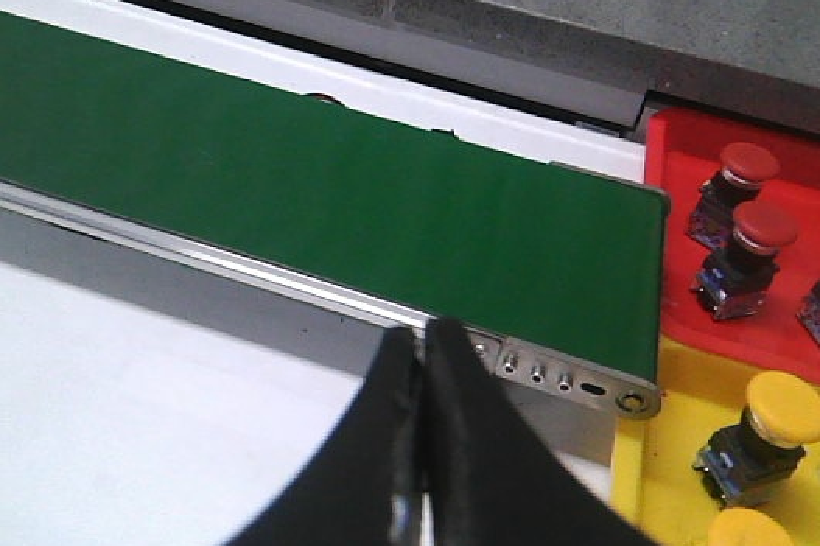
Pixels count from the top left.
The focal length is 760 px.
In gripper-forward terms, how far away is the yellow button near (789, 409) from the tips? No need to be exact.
About 20 cm
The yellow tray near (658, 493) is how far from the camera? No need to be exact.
About 40 cm
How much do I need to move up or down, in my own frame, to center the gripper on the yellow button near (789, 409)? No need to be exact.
16 cm down
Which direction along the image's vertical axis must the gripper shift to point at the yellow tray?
Down
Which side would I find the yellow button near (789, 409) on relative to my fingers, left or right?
Right
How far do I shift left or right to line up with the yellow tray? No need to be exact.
12 cm to the right
